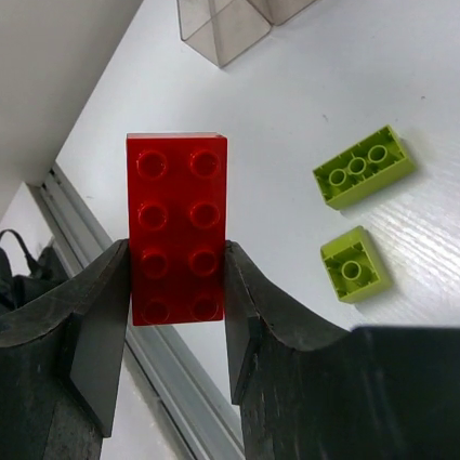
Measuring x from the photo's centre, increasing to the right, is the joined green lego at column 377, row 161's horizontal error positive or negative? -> positive
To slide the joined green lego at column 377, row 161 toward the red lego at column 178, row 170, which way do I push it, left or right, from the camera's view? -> left
